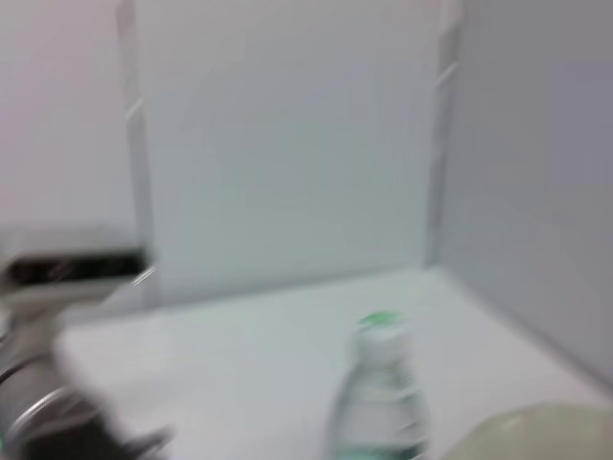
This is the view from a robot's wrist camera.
What's the camera depth reading for the spot at pixel column 222, row 147?
I'd say 74.1 centimetres.
Between the spot at pixel column 565, row 316 and the spot at pixel column 165, row 272, which is nearer the lens?
Going with the spot at pixel column 565, row 316.
How far off is the spot at pixel column 442, row 356 from whoever took this picture?
The depth is 63.6 centimetres.
What's the depth of the spot at pixel column 577, row 264 in this frame?
Close to 60.8 centimetres.
what depth is the spot at pixel column 245, row 372 at
The spot at pixel column 245, row 372 sits about 61.9 centimetres away.
What's the distance from my viewpoint to the spot at pixel column 503, row 70?
Its depth is about 68.2 centimetres.
